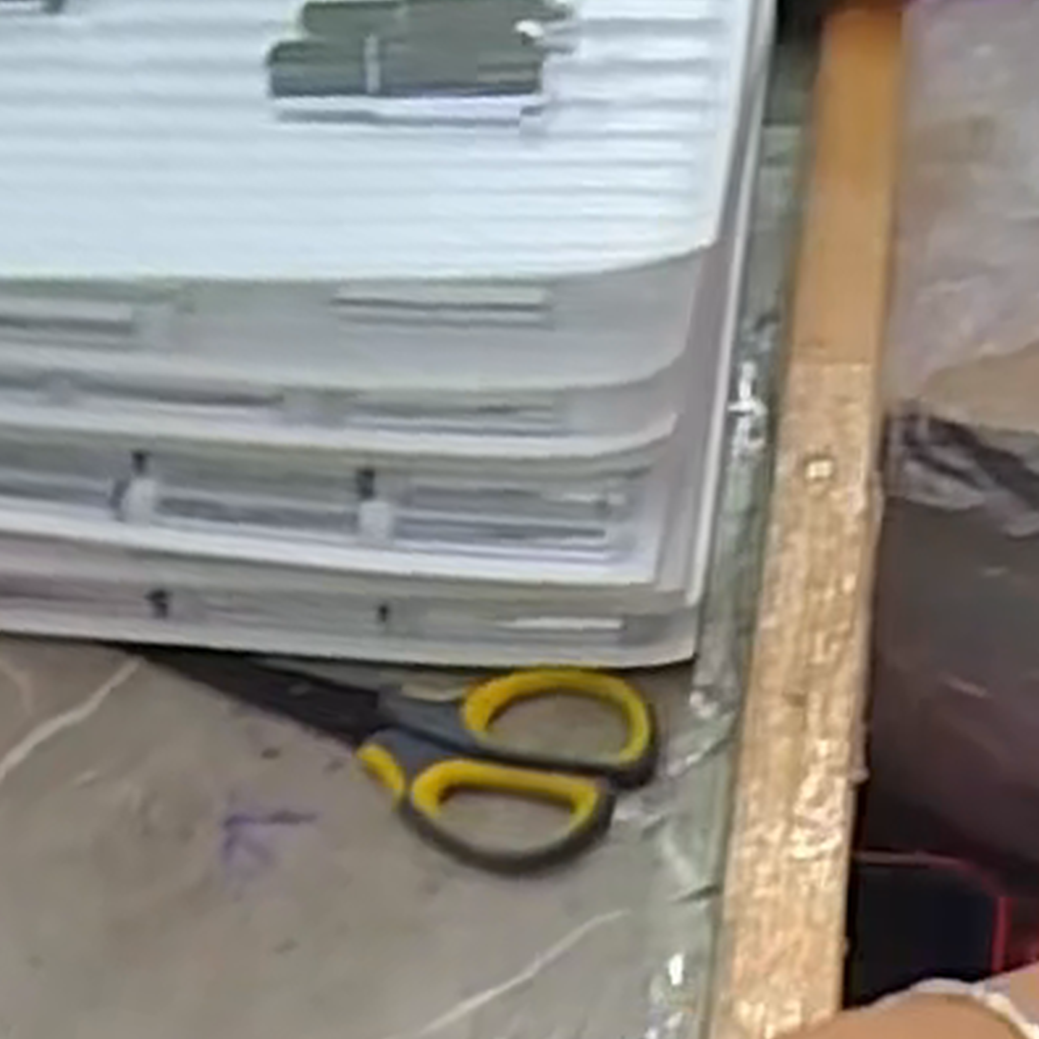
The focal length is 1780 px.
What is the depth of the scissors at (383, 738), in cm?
48.4
